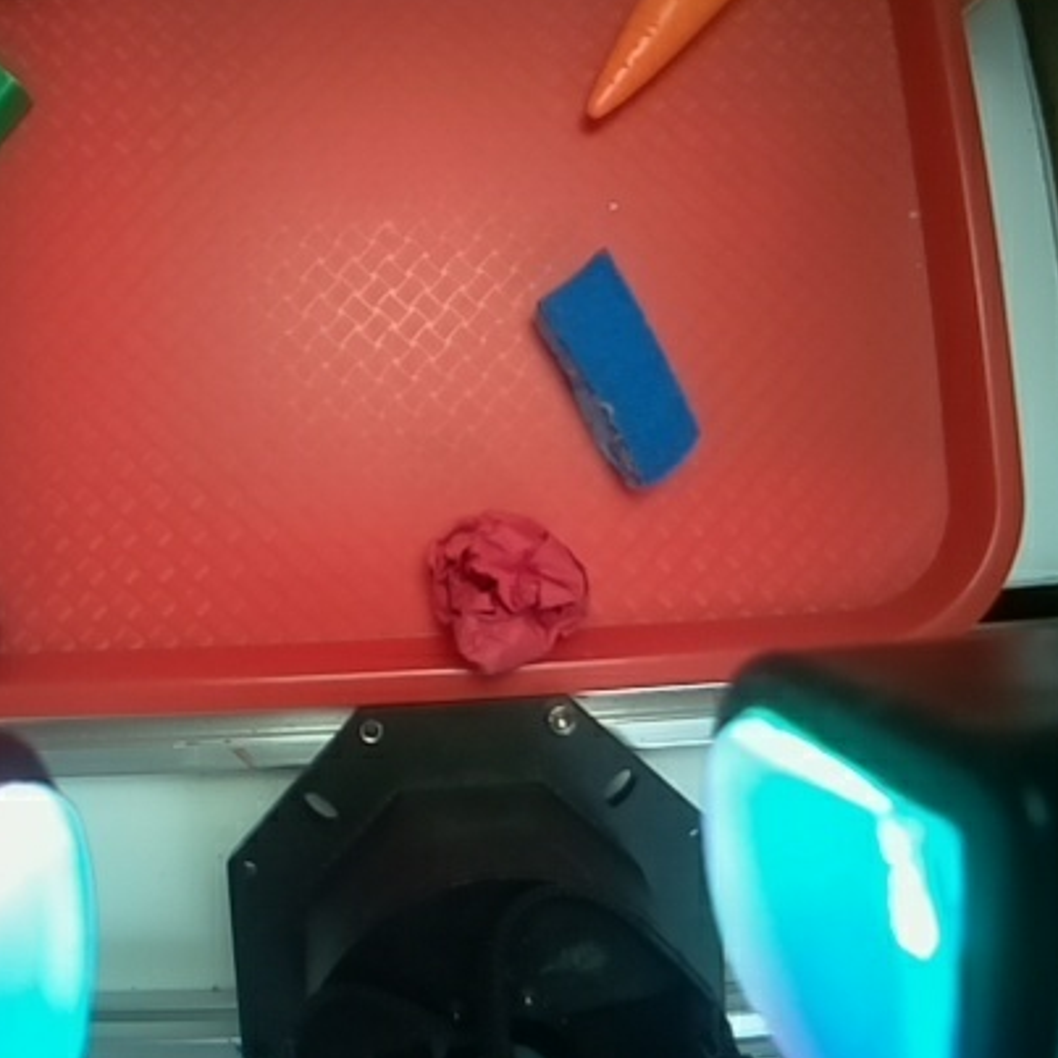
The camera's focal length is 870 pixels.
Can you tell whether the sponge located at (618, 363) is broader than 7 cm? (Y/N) N.
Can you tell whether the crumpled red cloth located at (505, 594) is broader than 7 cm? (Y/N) N.
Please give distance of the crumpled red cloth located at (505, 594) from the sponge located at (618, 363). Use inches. 3.3 in.
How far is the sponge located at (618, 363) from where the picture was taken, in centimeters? 28.1 cm.
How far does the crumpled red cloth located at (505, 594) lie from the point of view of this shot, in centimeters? 26.1 cm.
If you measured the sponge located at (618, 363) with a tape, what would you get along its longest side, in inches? 2.8 in.
